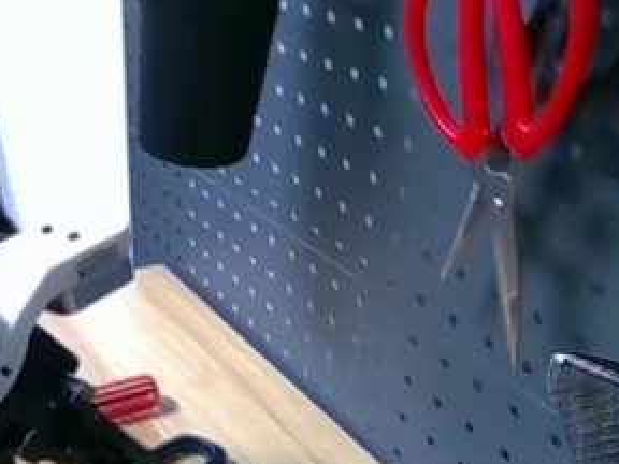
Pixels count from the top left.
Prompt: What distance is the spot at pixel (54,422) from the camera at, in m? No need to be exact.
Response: roughly 0.35 m

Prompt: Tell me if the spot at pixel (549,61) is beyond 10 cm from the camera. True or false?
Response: true

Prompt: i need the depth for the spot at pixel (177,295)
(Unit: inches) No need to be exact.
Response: roughly 27 in

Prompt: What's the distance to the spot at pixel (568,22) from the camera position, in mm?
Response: roughly 309 mm

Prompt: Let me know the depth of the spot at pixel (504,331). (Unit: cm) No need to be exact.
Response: roughly 40 cm

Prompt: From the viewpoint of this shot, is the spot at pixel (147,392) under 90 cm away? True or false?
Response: true

